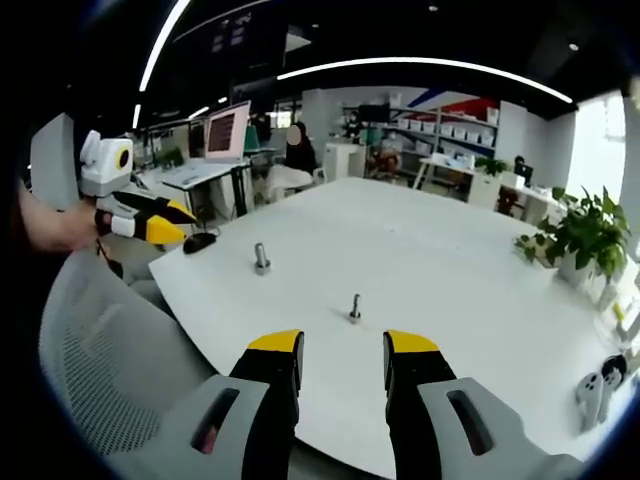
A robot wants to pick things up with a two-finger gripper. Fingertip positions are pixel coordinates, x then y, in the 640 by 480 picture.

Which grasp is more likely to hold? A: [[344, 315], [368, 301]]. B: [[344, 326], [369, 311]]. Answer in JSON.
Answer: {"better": "A", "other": "slips"}

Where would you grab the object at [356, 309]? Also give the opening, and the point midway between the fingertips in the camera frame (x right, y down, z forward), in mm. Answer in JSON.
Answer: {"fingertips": [[342, 308], [370, 307]], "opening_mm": 45, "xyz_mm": [34, 111, 333]}

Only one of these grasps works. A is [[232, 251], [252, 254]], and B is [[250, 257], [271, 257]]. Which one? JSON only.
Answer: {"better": "B", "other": "misses"}

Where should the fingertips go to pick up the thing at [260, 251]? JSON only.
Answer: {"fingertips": [[248, 256], [274, 257]]}

